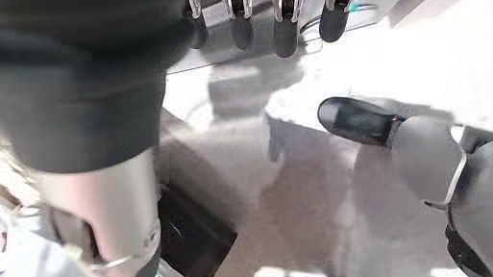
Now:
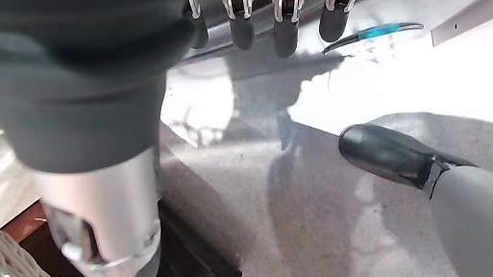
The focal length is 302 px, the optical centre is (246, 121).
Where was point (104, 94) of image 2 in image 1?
on the gripper
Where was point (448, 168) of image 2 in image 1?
[403, 121]
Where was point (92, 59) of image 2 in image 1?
on the gripper
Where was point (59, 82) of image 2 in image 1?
on the gripper
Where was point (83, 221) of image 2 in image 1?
on the gripper
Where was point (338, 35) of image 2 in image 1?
on the gripper
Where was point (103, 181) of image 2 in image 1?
on the gripper
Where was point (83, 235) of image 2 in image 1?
on the gripper
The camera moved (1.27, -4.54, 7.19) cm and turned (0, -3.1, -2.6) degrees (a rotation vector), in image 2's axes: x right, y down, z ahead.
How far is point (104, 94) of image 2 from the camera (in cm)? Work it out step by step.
Match in image 1: it moves with the camera, so can't triangulate
Estimated depth ≈ 5.6 cm
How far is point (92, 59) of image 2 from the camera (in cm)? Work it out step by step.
Match in image 1: it moves with the camera, so can't triangulate
Estimated depth ≈ 5.3 cm
